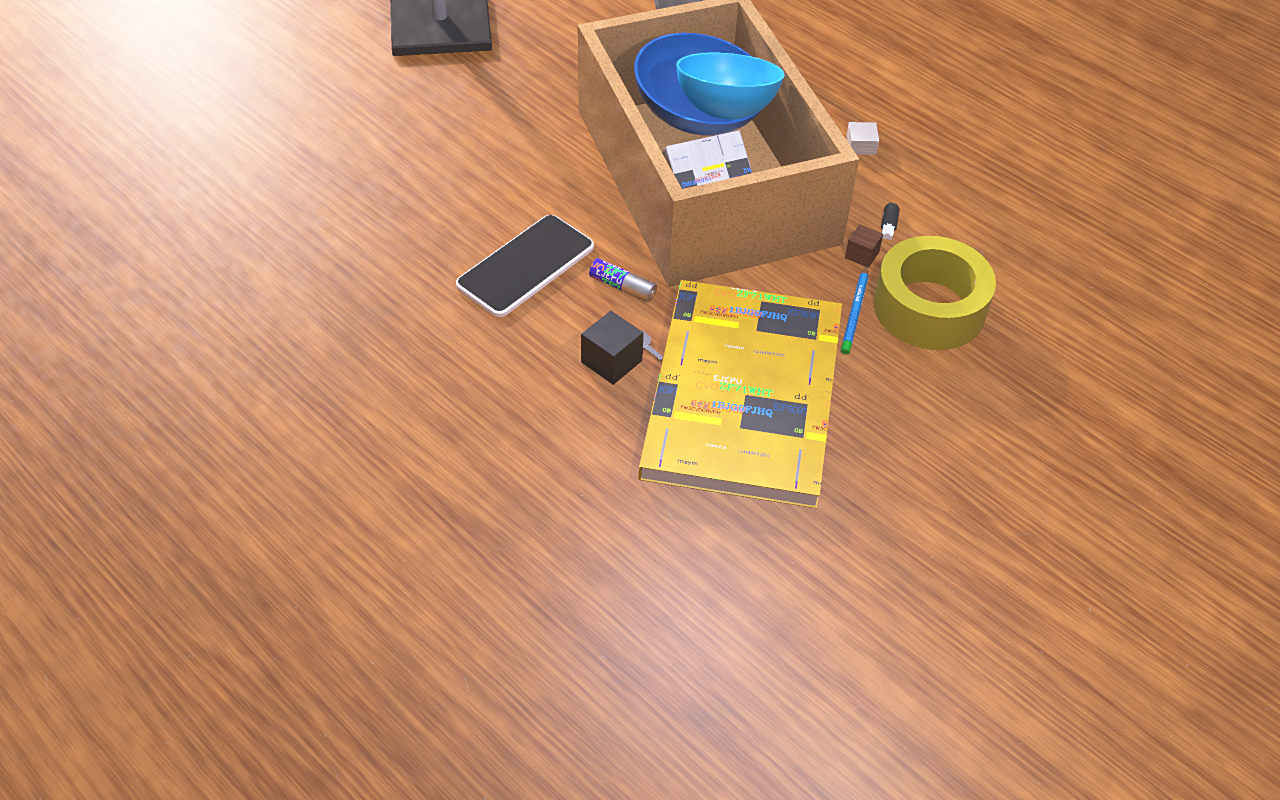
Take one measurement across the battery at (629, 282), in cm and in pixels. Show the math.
Real size ≈ 7.4 cm
Opposite edges: (591, 266), (654, 293)
Size in the image = √((654 − 591)² + (293 − 266)²) = 69 px
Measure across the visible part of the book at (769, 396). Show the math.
Real size ≈ 16.4 cm
Opposite edges: (659, 378), (829, 406)
Size in the image = √((829 − 659)² + (406 − 378)²) = 172 px
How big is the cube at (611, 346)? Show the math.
Real size ≈ 6.1 cm
Opposite edges: (587, 329), (637, 364)
Size in the image = √((637 − 587)² + (364 − 329)²) = 61 px
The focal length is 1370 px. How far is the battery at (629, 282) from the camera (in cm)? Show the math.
Distance from the camera = focal length × real size ÷ size in the image = 1370 × 7.4 ÷ 69 = 146.9 cm
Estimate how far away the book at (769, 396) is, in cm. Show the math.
Distance from the camera = focal length × real size ÷ size in the image = 1370 × 16.4 ÷ 172 = 130.6 cm
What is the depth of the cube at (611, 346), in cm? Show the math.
Distance from the camera = focal length × real size ÷ size in the image = 1370 × 6.1 ÷ 61 = 137.0 cm
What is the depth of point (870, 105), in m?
1.625
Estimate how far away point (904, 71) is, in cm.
166.7
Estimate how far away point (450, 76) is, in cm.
163.9
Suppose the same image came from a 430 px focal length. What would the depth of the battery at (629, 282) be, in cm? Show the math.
Distance from the camera = focal length × real size ÷ size in the image = 430 × 7.4 ÷ 69 = 46.1 cm
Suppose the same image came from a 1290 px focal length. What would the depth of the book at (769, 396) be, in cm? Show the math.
Distance from the camera = focal length × real size ÷ size in the image = 1290 × 16.4 ÷ 172 = 123.0 cm
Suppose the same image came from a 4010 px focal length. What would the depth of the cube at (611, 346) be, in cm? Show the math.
Distance from the camera = focal length × real size ÷ size in the image = 4010 × 6.1 ÷ 61 = 401.0 cm
